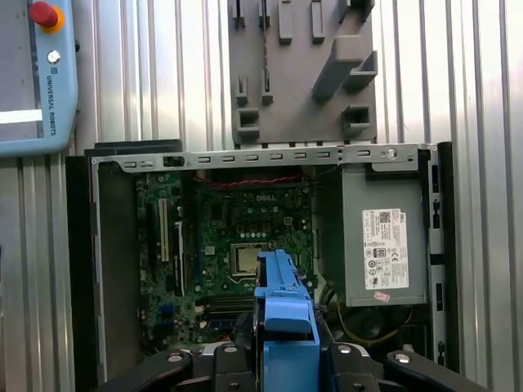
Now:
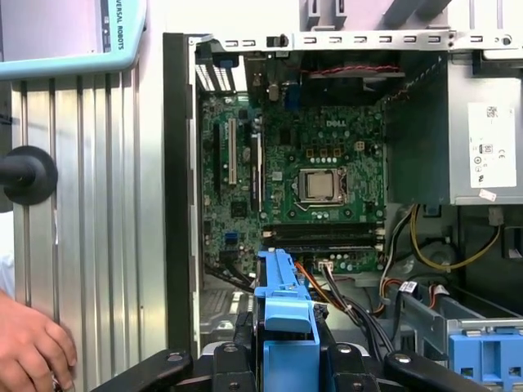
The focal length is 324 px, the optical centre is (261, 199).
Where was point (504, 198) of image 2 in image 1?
[397, 299]
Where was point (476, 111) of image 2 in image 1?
[369, 217]
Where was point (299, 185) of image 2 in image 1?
[230, 260]
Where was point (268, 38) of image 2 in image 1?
[165, 158]
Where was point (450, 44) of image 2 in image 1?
[340, 158]
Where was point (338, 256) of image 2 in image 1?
hidden
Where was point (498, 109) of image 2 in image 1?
[391, 215]
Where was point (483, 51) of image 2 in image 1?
[371, 164]
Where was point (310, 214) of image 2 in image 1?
[243, 286]
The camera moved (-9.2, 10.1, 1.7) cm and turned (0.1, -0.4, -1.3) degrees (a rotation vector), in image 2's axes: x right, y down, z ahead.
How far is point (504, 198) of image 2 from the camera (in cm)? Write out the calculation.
In image 1: (397, 299)
Lens distortion: small
Corrected for the turn = (397, 299) rotated by (-0.1, 0.4, 1.3) degrees = (397, 303)
Disparity in x = 397 - 504 = -107 px
Pixels from centre = 397 - 261 = 136 px
Depth = (focal length × move right - pixels from centre × move ahead) / disparity = (324 × (-9.2) - 136 × 1.7) / (-107) = (-2980.8 - 231.2) / (-107) = -3212 / (-107) = 30.0 cm
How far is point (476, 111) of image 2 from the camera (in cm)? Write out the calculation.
In image 1: (369, 217)
Lens distortion: small
Corrected for the turn = (369, 217) rotated by (-0.1, 0.4, 1.3) degrees = (371, 220)
Disparity in y = 220 - 111 = 109 px
Pixels from centre = 220 - 199 = 21 px
Depth = (focal length × move down - pixels from centre × move ahead) / disparity = (324 × 10.1 - 21 × 1.7) / 109 = (3272.4 - 35.7) / 109 = 3236.7 / 109 = 29.7 cm
